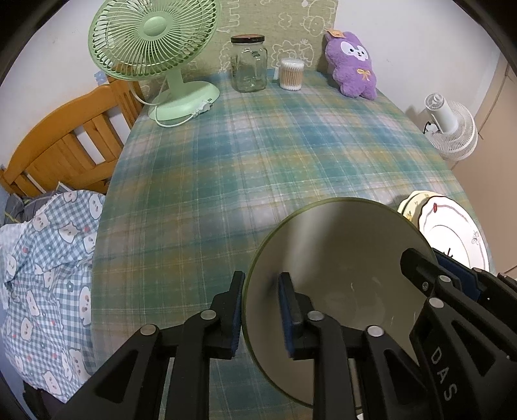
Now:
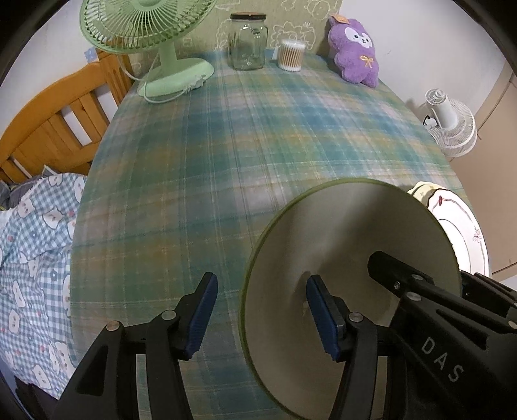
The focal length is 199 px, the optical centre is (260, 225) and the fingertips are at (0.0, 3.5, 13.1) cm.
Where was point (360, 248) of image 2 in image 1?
[350, 258]
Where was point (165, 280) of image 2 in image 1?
[182, 289]
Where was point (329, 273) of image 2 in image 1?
[323, 281]
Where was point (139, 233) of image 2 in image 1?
[158, 248]
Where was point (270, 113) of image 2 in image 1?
[273, 135]
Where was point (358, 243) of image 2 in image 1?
[348, 253]
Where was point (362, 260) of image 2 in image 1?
[351, 268]
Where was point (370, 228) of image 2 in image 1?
[356, 240]
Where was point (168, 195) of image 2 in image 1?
[183, 214]
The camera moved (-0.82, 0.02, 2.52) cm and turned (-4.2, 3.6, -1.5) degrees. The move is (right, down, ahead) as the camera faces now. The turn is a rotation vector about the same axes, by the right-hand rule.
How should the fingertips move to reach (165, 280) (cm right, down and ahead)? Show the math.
Match in image 1: (182, 289)
Lens distortion: too large to triangulate
Depth ≈ 16.5 cm
Right of the camera ≈ -8.8 cm
Down from the camera ≈ 5.2 cm
Offset = (right, down, depth) - fingertips = (-8.8, 5.2, 16.5) - (0.0, 3.5, 13.1) = (-8.8, 1.7, 3.4) cm
If I closed now, would that point be between the fingertips? no
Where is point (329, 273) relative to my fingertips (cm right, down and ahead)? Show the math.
Match in image 1: (323, 281)
Lens distortion: small
Without the rotation = (323, 281) rotated by (4.2, -3.6, 1.5) degrees = (307, 266)
Parallax in x = 307 - 329 = -22 px
Pixels from centre = 307 - 260 = 47 px
Depth = (focal length * move right - pixels from centre * move ahead) / parallax = (199 * (-0.82) - 47 * 2.52) / (-22) = (-163.18 - 118.44) / (-22) = -281.62 / (-22) = 12.8 cm
Right of the camera ≈ 4.7 cm
Down from the camera ≈ 3.3 cm
Offset = (right, down, depth) - fingertips = (4.7, 3.3, 12.8) - (0.0, 3.5, 13.1) = (4.7, -0.2, -0.3) cm
If I closed now, would that point be between the fingertips? maybe
